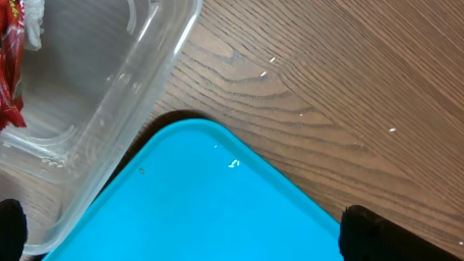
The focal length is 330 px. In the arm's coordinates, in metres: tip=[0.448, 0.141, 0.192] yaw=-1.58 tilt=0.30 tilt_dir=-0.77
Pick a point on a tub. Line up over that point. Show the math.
Tub: at (154, 30)
Going straight down, the gripper lands at: (135, 86)
Offset right in the image ≈ 0.017 m
Offset up in the image ≈ 0.046 m
Image right, in the arm's axes = (cos(yaw), sin(yaw)) = (cos(-1.58), sin(-1.58)) = (-0.009, -1.000)
Image up, in the arm's axes = (-sin(yaw), cos(yaw)) = (1.000, -0.009)
Move = offset right × image right + offset up × image up = 0.017 × (-0.009, -1.000) + 0.046 × (1.000, -0.009) = (0.046, -0.017) m
Target = tip + move = (0.448, 0.141) + (0.046, -0.017) = (0.494, 0.124) m
Length of the move = √(0.046² + (-0.017)²) = 0.049 m
Already lined up (within 0.02 m)? 0.049 ≥ 0.02, so no
